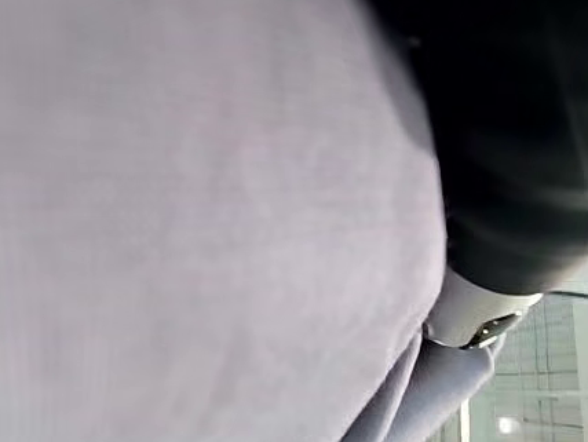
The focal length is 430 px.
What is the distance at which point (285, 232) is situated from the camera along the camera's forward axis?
0.206ft

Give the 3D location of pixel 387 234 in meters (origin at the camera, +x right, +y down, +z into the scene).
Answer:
(0.016, 0.002, 0.071)

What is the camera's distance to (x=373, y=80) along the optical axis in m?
0.07

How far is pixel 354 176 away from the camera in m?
0.07

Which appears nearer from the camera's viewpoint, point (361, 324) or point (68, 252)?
point (68, 252)

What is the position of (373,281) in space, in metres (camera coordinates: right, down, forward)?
(0.014, 0.010, 0.072)

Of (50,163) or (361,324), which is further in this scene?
(361,324)

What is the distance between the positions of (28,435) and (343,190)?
51 mm

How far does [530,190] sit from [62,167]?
2.68 inches

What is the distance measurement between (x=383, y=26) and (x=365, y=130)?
1.5cm

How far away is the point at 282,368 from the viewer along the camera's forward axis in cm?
6.8

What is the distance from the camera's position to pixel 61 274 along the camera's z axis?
5.1 cm

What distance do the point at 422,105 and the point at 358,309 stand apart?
3.5 cm

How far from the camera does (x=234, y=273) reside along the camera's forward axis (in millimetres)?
60

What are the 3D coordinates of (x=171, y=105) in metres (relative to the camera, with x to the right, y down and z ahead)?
(-0.014, -0.013, 0.055)

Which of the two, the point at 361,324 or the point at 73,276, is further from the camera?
the point at 361,324

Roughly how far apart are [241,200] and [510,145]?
4.3cm

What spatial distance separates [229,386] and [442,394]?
5.6cm

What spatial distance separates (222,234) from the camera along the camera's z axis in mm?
59

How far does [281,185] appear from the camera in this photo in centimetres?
6.2

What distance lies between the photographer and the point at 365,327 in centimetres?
7.4
